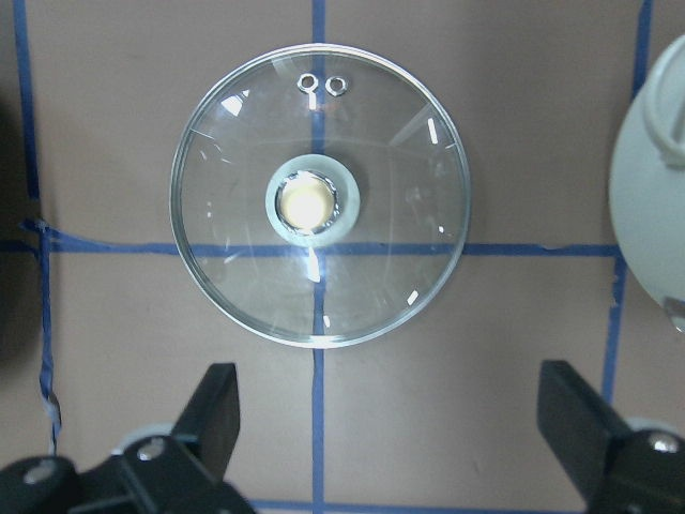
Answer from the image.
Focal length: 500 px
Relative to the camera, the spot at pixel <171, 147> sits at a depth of 397 mm.
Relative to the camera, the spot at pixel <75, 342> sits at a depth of 426 mm.
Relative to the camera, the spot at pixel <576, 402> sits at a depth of 119 mm.
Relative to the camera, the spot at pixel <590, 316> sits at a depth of 401 mm.
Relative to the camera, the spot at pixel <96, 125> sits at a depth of 397 mm.
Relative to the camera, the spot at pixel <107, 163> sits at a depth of 401 mm.
